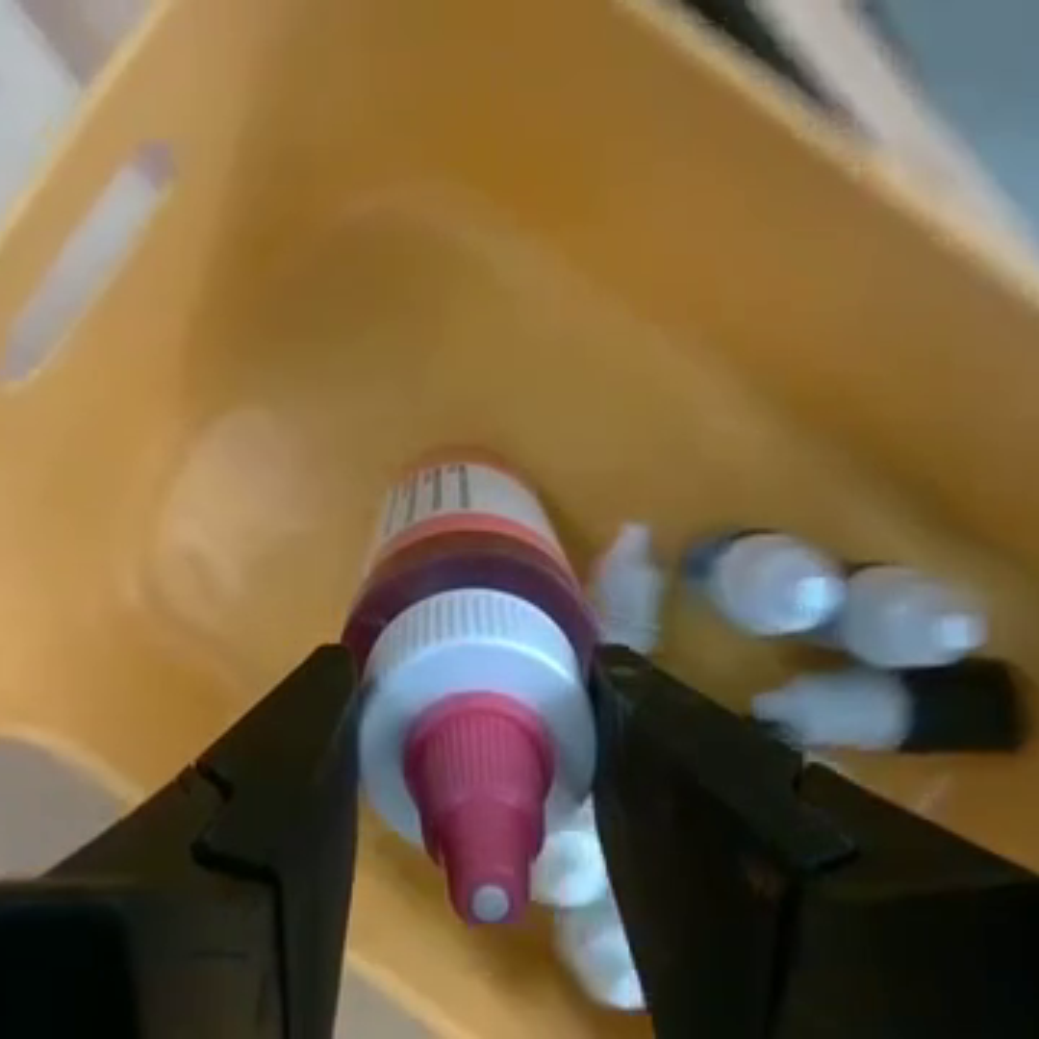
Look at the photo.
If you listed the objects in the order a Hebrew reader scans a line, which comes first, the white cap at pixel (x=841, y=708) or the red-capped food coloring bottle at pixel (x=468, y=633)?
the white cap

If a robot told to pick up whichever of the red-capped food coloring bottle at pixel (x=468, y=633) or the white cap at pixel (x=841, y=708) is on the left grabbed the wrong one, which did it grab?
the white cap

